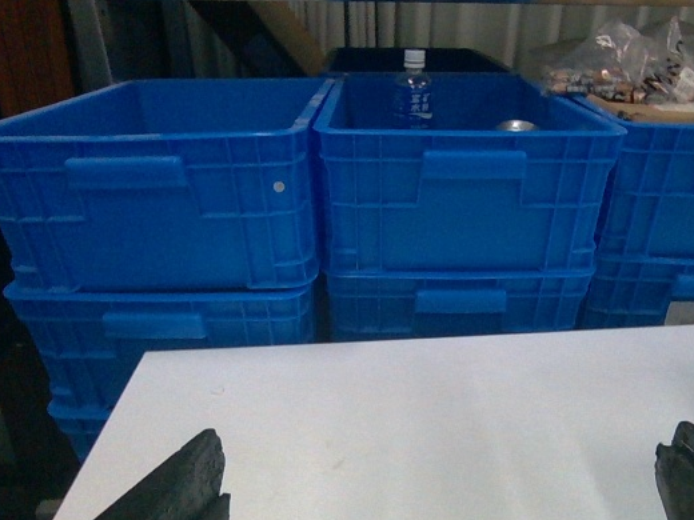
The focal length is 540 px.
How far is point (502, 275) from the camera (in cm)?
60.8
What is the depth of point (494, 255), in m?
0.600
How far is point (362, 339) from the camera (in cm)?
65.1
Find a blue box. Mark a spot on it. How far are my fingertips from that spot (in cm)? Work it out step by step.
Where the fingertips would meet: at (446, 436), depth ≈ 10.0 cm
Blue box: at (463, 195), depth ≈ 56.0 cm
Forward = object depth - fingertip depth = 56.0 - 10.0 = 46.0 cm
Right of the fingertips ≈ 5.7 cm
Down from the fingertips ≈ -14.6 cm
Total distance = √(forward² + right² + down²) = √(46.0² + 5.7² + (-14.6)²) = 48.6 cm
